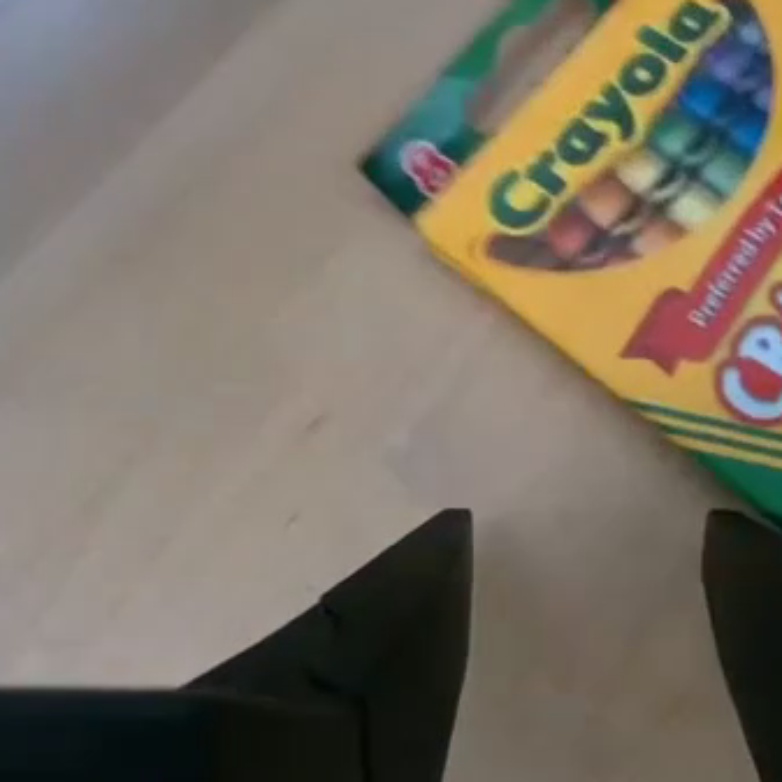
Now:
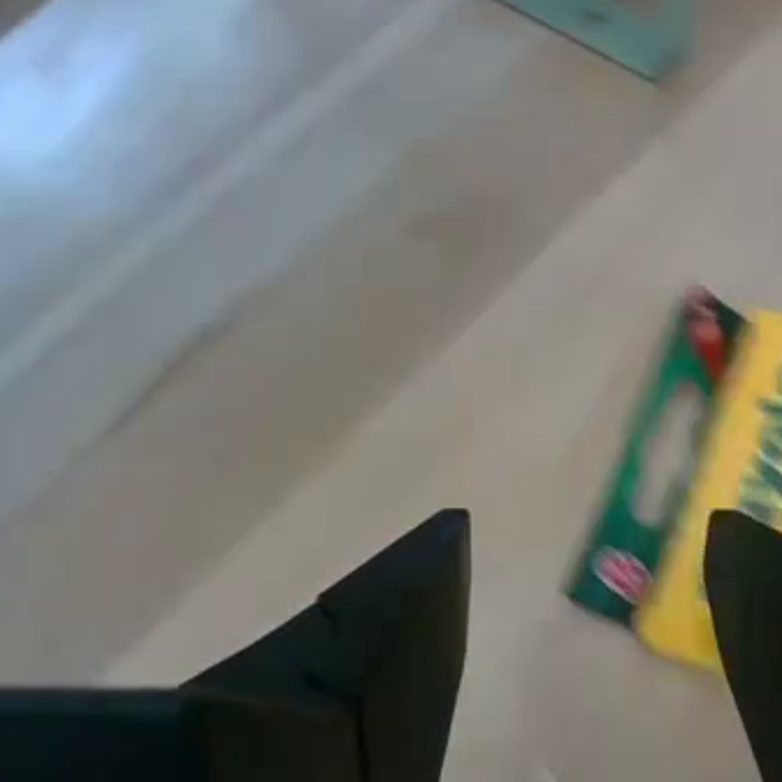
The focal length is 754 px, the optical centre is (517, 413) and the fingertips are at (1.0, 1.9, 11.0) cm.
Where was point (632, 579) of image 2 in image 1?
[434, 172]
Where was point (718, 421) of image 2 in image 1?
[591, 34]
